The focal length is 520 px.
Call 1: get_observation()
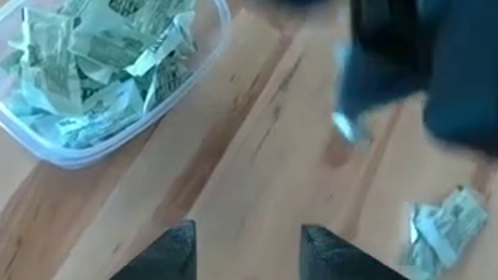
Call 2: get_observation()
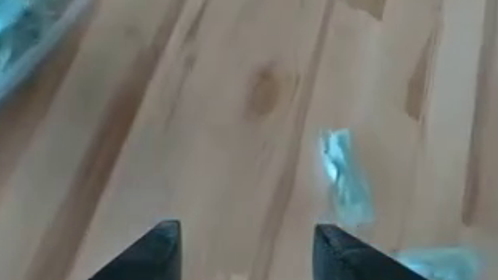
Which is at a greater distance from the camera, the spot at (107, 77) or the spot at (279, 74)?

The spot at (279, 74).

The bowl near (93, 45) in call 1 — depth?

Roughly 0.274 m.

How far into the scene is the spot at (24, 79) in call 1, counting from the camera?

Roughly 0.253 m.

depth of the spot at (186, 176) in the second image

Roughly 0.282 m.

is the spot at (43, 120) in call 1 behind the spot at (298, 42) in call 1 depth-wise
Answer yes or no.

No.

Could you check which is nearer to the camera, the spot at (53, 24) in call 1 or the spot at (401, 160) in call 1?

The spot at (53, 24) in call 1.

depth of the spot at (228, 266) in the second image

Roughly 0.274 m.

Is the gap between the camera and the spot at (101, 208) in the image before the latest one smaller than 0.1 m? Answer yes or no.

No.

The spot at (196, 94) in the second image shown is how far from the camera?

Roughly 0.302 m.

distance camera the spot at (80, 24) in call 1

Roughly 0.268 m.

